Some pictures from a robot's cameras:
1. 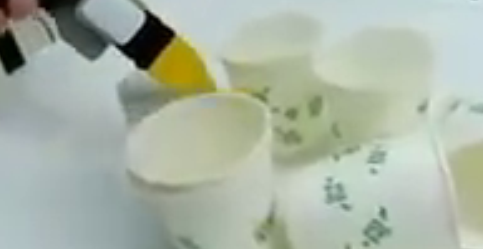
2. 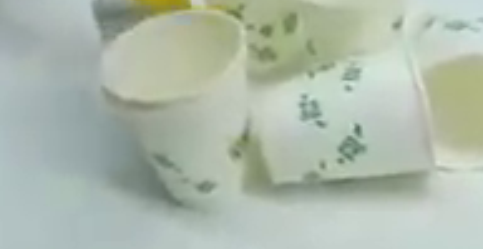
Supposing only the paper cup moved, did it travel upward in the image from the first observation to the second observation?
Yes.
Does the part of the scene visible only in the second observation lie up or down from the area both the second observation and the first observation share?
Down.
